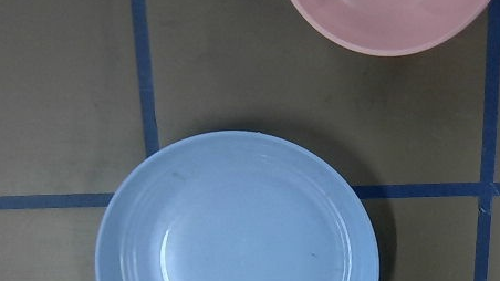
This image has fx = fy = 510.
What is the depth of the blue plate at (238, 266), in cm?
36.5
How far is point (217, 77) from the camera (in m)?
0.356
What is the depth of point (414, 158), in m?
0.368
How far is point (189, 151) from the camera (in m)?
0.353
